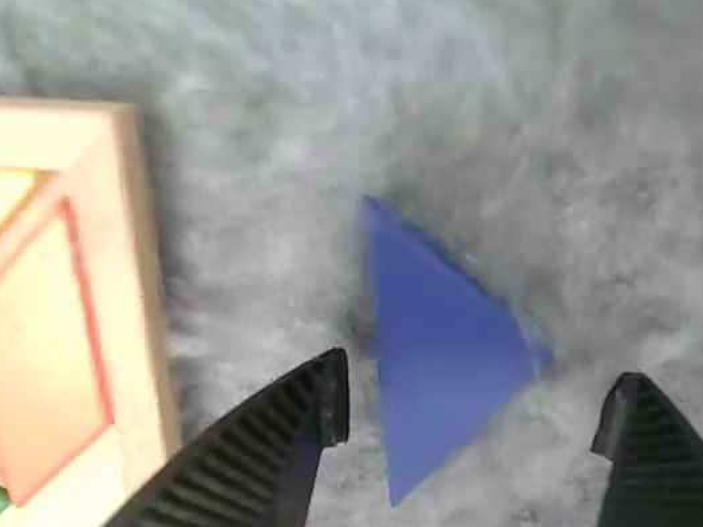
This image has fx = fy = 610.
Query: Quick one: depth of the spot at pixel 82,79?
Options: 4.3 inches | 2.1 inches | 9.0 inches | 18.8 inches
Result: 4.3 inches
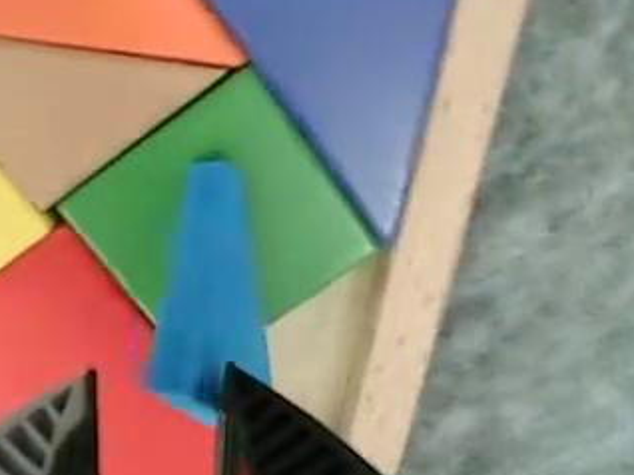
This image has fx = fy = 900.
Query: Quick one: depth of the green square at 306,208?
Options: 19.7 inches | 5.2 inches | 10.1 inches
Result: 5.2 inches
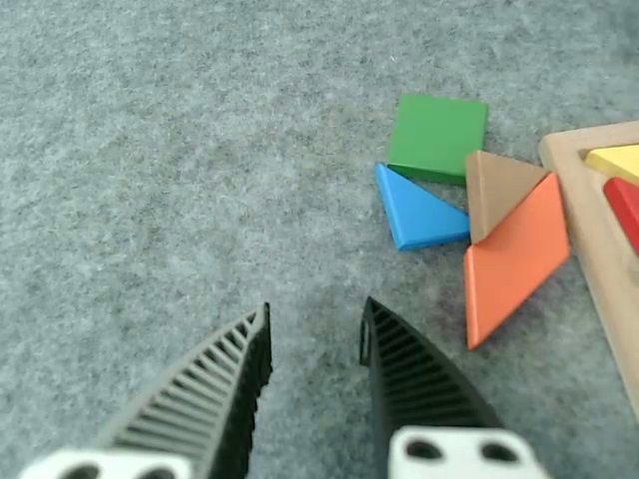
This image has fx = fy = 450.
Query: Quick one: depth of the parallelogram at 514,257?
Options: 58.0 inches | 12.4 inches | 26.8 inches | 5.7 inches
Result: 5.7 inches
